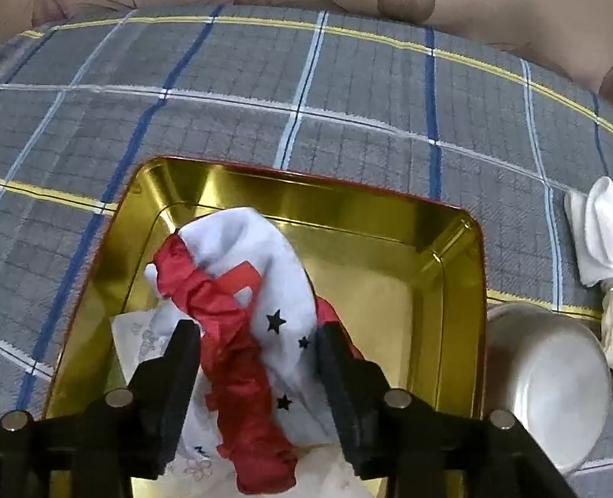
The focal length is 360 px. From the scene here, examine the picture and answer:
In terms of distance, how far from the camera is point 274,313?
12.7cm

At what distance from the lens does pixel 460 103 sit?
267 millimetres

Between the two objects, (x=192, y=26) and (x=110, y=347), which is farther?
(x=192, y=26)

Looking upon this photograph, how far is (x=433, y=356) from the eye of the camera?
18.1 centimetres

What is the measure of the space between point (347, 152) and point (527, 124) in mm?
186

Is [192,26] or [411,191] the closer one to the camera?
[411,191]

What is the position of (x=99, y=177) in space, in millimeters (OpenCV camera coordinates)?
(-140, -48, 212)

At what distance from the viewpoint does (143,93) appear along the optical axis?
24.7cm

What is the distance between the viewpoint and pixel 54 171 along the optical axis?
0.695 ft

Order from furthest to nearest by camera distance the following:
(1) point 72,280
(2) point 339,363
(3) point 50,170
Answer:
(3) point 50,170 → (1) point 72,280 → (2) point 339,363

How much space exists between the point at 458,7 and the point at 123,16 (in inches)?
13.69

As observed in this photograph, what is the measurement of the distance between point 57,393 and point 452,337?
187 millimetres

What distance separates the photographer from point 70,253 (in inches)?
7.39

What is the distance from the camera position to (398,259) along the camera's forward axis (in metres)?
0.205

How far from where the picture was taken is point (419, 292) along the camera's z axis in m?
0.198

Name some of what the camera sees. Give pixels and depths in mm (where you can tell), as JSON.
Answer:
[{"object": "round metal lid", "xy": [552, 391]}, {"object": "gold tin box", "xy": [452, 239], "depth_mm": 181}, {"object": "red ruffled band", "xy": [246, 391]}]

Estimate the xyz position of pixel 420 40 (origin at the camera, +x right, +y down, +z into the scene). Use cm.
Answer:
(11.3, -19.1, 28.5)

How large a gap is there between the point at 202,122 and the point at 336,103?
100mm
